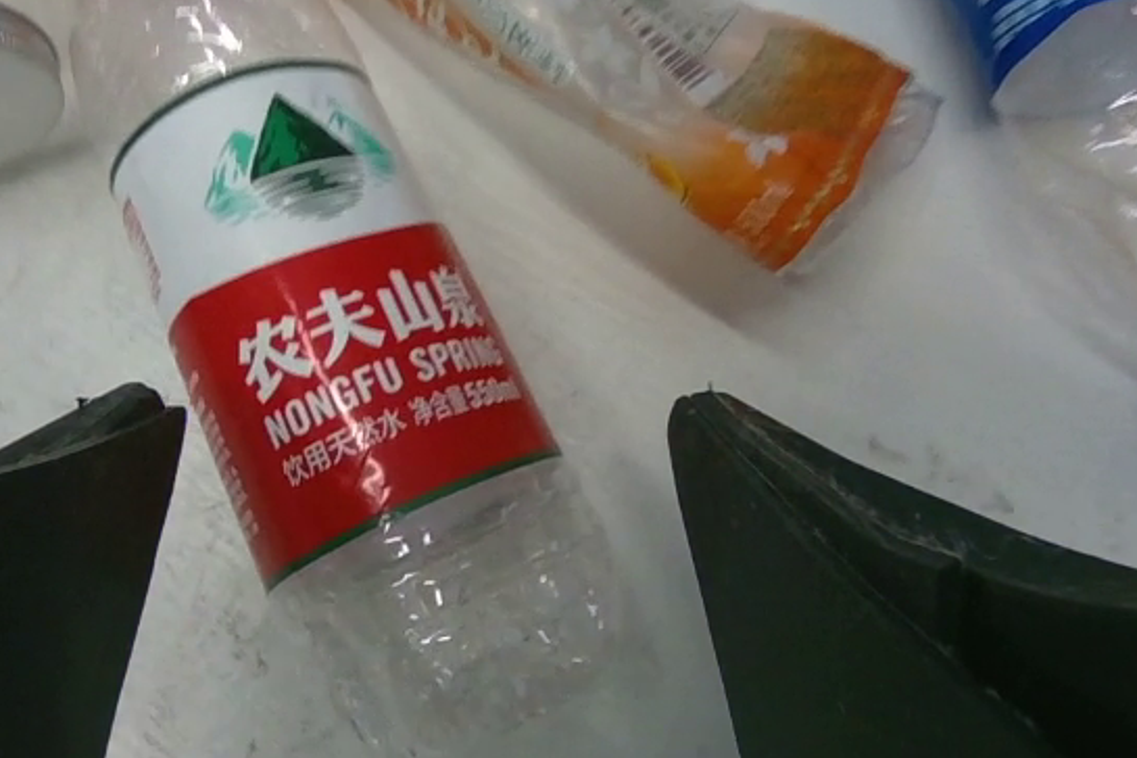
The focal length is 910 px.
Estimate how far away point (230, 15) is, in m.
0.191
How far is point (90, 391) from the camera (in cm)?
22.1
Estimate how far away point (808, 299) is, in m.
0.222
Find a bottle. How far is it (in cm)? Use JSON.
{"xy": [424, 537], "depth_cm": 14.8}
